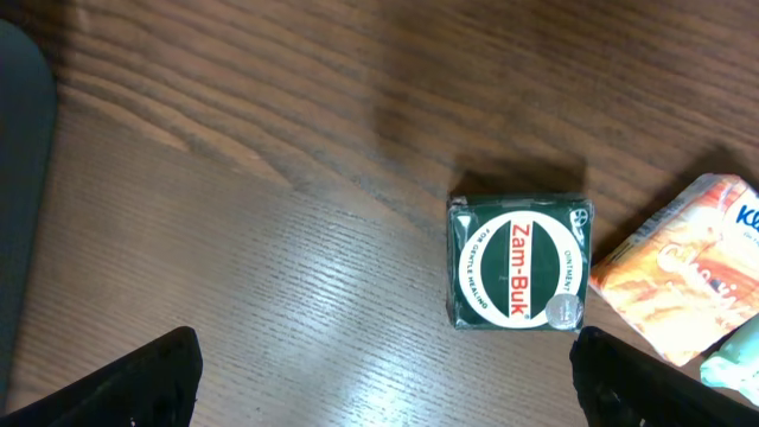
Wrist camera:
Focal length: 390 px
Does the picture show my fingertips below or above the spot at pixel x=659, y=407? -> Above.
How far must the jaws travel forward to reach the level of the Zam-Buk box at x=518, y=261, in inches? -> Approximately 3.0 inches.
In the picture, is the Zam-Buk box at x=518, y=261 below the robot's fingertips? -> No.
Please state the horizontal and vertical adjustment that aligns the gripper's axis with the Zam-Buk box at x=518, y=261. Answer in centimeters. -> Right: 6.2 centimeters; down: 2.3 centimeters.
